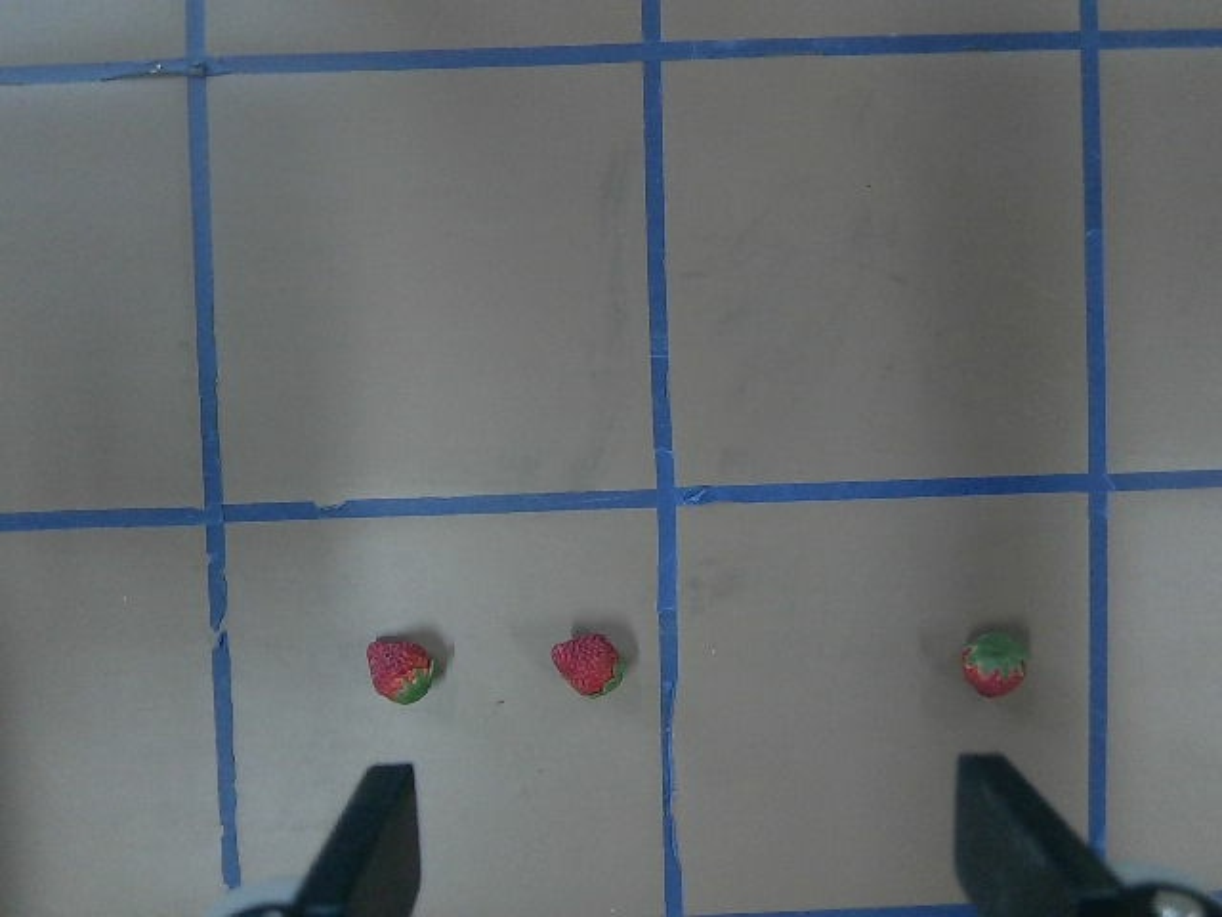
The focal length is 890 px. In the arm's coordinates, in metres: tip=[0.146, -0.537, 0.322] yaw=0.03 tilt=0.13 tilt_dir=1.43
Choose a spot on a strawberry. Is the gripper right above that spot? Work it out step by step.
Strawberry: pixel (587, 660)
Spot straight below the gripper: (631, 581)
Error right in the image ≈ -0.025 m
Error up in the image ≈ -0.036 m
Image right, in the arm's axes = (cos(yaw), sin(yaw)) = (cos(0.03), sin(0.03)) = (1.000, 0.030)
Image up, in the arm's axes = (-sin(yaw), cos(yaw)) = (-0.030, 1.000)
Move = error right · image right + error up · image up = -0.025 · (1.000, 0.030) + (-0.036) · (-0.030, 1.000) = (-0.024, -0.037) m
Target = tip + move = (0.146, -0.537) + (-0.024, -0.037) = (0.122, -0.574) m
Length of the move = √((-0.024)² + (-0.037)²) = 0.044 m
Lined up (within 0.02 m)? 0.044 ≥ 0.02, so no
